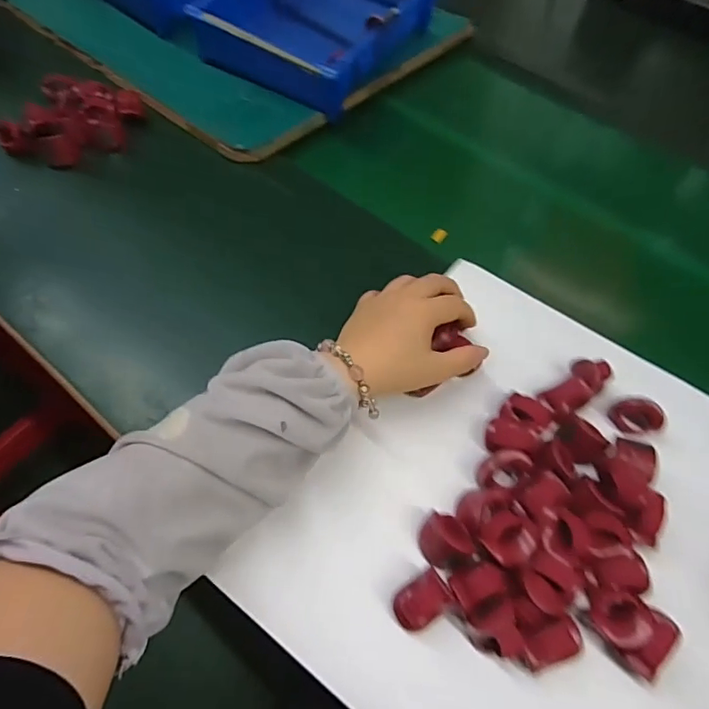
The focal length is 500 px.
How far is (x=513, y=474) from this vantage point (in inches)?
15.38

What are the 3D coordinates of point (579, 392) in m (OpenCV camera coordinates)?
(0.186, 0.031, 0.407)

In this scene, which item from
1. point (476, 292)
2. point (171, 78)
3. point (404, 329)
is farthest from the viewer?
point (171, 78)

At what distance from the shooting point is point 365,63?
24.68 inches

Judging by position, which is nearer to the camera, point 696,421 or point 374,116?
point 696,421

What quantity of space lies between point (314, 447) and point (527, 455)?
0.16 metres

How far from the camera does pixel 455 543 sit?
34.5 centimetres

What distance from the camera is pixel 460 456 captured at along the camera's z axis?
15.75 inches

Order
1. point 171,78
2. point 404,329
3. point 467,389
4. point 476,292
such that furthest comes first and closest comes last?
point 171,78, point 476,292, point 467,389, point 404,329

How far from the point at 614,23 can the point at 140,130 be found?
3.518 ft

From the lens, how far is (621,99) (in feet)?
3.81

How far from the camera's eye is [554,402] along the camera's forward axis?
0.41 m

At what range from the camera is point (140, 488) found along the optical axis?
0.913 feet

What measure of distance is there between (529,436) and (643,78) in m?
1.12

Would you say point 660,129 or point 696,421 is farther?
point 660,129

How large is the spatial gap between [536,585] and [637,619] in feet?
0.22

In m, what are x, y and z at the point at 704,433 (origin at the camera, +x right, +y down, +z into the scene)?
(0.314, 0.071, 0.444)

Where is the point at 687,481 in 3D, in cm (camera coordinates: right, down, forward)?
(29.7, 11.4, 44.1)

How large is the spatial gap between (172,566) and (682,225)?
1.32m

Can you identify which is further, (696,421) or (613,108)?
(613,108)

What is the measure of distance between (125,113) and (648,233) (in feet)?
3.98

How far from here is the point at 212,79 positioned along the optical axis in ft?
2.55

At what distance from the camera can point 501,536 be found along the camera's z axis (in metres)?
0.34
